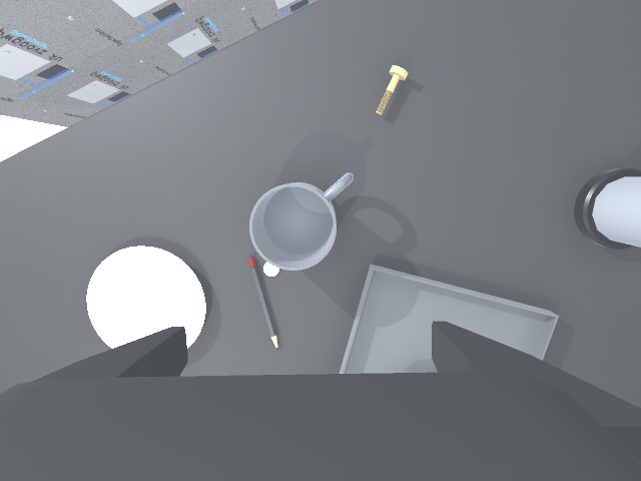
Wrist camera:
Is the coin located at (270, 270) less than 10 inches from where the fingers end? no
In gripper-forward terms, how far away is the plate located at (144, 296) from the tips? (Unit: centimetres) about 33.8 centimetres
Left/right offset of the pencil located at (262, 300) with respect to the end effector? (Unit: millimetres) left by 74 millimetres
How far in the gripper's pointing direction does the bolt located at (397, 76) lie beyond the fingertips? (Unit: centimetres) about 33.3 centimetres
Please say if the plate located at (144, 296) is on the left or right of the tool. left
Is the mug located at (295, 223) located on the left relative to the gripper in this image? yes
